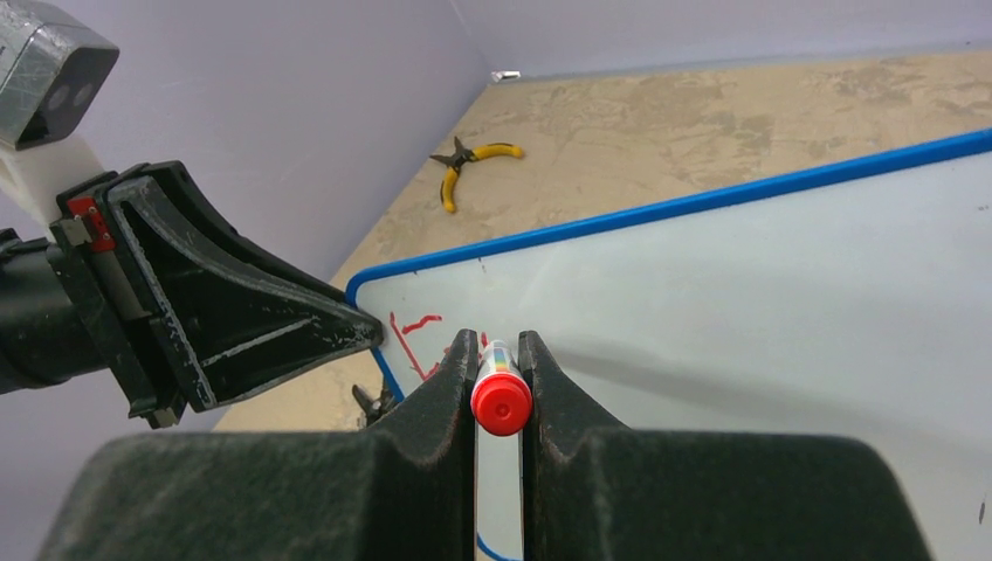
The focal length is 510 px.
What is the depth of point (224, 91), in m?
0.542
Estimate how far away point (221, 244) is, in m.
0.231
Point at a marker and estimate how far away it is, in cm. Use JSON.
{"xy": [501, 392], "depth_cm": 9.3}
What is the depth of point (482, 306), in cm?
22.4
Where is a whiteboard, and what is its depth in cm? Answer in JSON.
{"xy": [770, 306], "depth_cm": 17.8}
